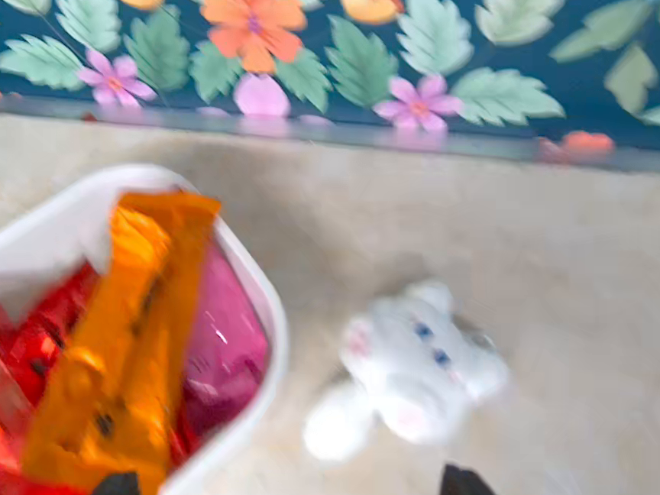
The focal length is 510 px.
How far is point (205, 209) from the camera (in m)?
0.279
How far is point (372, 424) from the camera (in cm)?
28.7
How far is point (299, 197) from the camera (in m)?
0.372
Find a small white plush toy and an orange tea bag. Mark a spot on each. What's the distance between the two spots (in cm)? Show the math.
Small white plush toy: pixel (413, 373), depth ≈ 26.3 cm
Orange tea bag: pixel (131, 347), depth ≈ 22.7 cm
Offset across the image ≈ 13.7 cm
Depth offset = 26.3 - 22.7 = 3.6 cm
Distance = √(offset across the image² + depth offset²) = √(13.7² + 3.6²) = 14.2 cm
